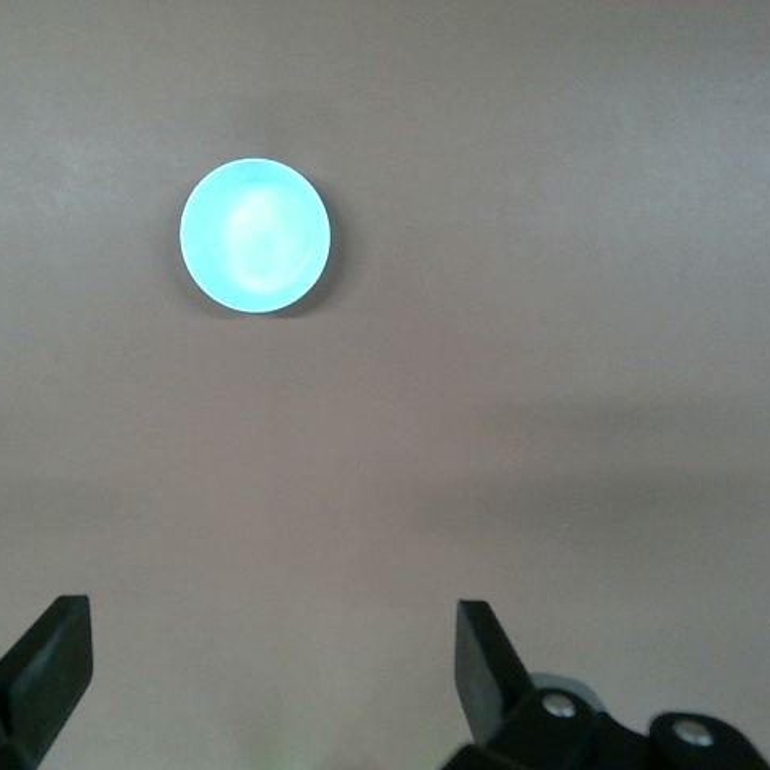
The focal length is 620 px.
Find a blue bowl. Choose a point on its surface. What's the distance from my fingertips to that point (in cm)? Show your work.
Where the fingertips would meet: at (279, 613), depth ≈ 16.4 cm
Blue bowl: at (259, 235), depth ≈ 52.7 cm
Forward = object depth − fingertip depth = 52.7 − 16.4 = 36.3 cm
Right of the fingertips ≈ -4.1 cm
Down from the fingertips ≈ -18.9 cm
Distance = √(forward² + right² + down²) = √(36.3² + (-4.1)² + (-18.9)²) = 41.1 cm
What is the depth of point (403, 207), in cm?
52.5
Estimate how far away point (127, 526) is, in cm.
59.4
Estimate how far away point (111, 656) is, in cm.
62.4
